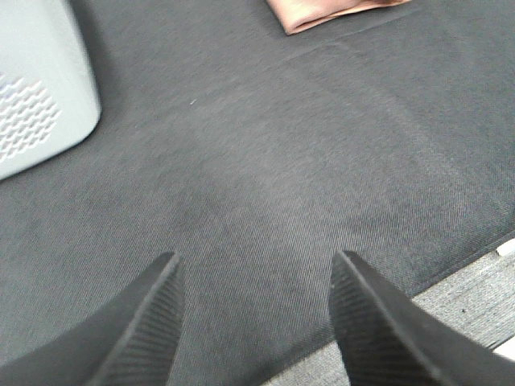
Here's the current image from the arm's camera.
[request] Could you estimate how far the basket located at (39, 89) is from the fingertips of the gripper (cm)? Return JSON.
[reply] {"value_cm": 30.5}
